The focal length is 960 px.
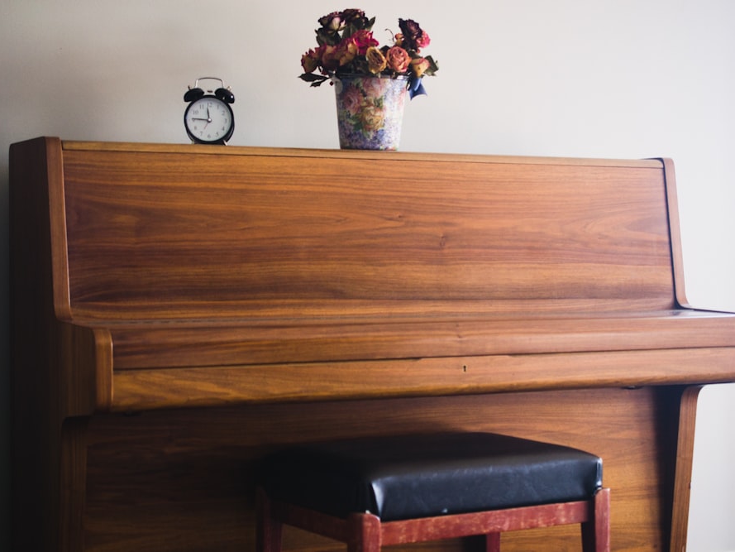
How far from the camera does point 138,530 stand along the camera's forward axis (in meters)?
1.94

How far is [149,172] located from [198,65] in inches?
21.3

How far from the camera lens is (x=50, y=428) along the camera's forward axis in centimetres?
179

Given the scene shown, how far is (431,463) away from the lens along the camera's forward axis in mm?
1651

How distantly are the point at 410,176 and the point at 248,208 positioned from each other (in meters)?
0.36

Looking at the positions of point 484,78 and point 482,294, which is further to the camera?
point 484,78

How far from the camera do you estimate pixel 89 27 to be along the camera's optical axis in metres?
2.19

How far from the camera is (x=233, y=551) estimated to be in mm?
2020

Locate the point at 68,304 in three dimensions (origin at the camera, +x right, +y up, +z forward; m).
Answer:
(-0.53, -0.05, 1.71)

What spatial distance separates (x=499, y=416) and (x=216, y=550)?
27.2 inches

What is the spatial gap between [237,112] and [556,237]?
2.67 ft

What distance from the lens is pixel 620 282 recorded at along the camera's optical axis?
2.16 m

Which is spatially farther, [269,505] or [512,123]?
[512,123]

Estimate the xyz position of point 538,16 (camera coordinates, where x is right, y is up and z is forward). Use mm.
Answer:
(463, 702, 2579)

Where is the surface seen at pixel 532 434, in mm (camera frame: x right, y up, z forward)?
(381, -367, 2207)

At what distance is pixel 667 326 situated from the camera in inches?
75.2

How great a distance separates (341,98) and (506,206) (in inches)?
16.8

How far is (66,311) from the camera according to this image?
5.60 feet

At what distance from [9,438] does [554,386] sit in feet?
3.94

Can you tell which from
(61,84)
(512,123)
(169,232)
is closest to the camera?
(169,232)

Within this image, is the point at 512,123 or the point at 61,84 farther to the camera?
the point at 512,123

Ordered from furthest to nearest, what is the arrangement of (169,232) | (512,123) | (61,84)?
(512,123) → (61,84) → (169,232)

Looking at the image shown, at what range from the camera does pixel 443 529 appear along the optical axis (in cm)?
163
